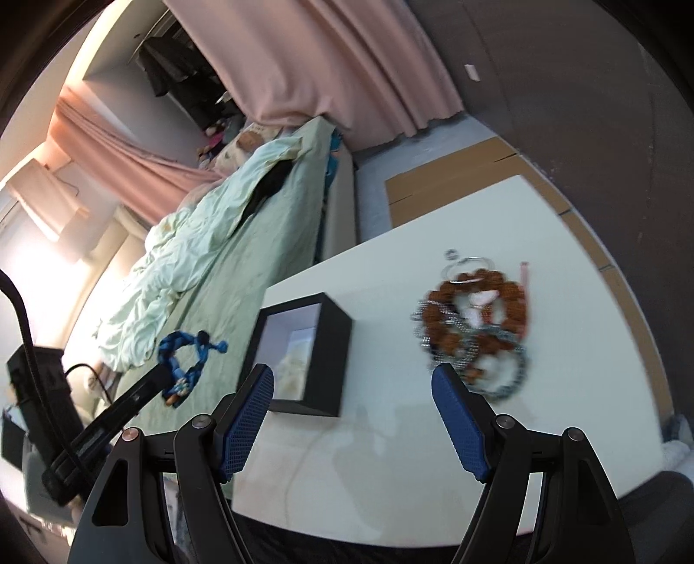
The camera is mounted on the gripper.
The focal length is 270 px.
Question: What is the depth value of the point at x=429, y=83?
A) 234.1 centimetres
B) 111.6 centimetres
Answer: B

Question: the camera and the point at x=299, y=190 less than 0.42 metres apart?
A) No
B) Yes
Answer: A

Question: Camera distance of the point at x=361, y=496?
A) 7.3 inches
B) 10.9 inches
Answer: A

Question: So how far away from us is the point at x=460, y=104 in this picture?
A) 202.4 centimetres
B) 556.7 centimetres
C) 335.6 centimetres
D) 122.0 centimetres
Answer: D

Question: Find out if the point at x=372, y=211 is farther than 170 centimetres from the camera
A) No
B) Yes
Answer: A

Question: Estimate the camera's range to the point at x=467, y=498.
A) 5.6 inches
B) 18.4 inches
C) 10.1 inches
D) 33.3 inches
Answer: A

